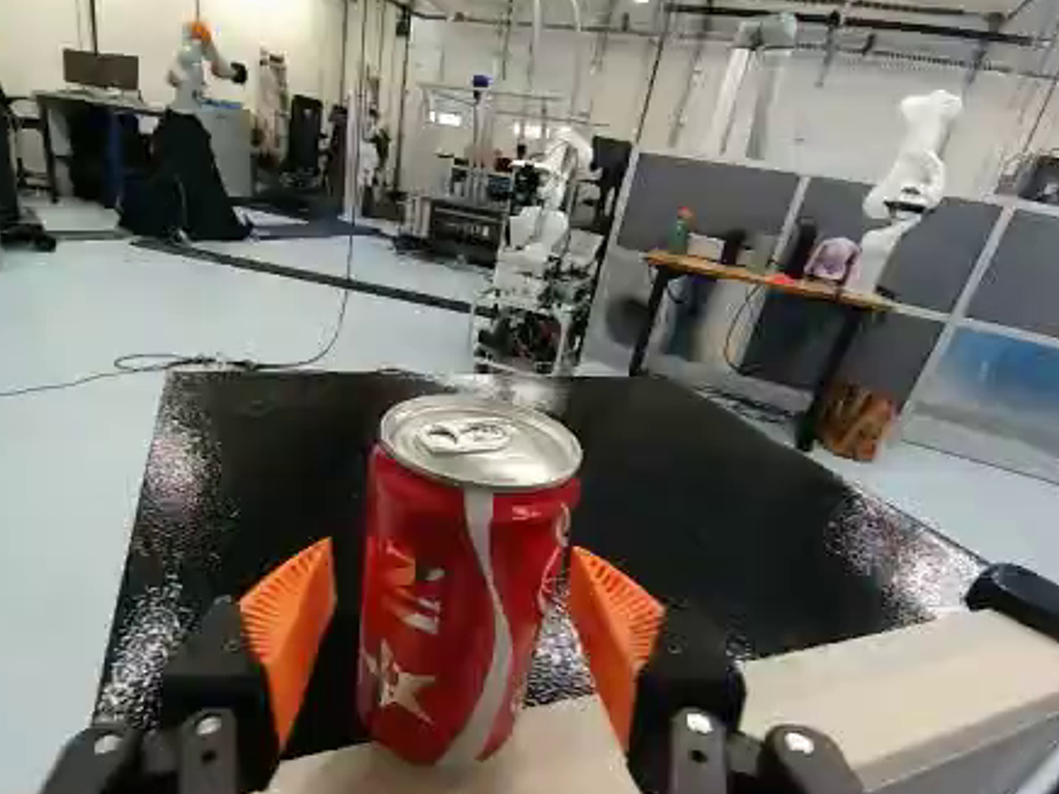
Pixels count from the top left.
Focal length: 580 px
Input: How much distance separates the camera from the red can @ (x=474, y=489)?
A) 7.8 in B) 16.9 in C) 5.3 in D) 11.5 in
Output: C
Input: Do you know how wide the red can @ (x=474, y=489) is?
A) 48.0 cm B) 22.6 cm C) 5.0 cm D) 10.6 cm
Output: C
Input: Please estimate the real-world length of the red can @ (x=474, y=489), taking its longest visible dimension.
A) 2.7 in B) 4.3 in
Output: B
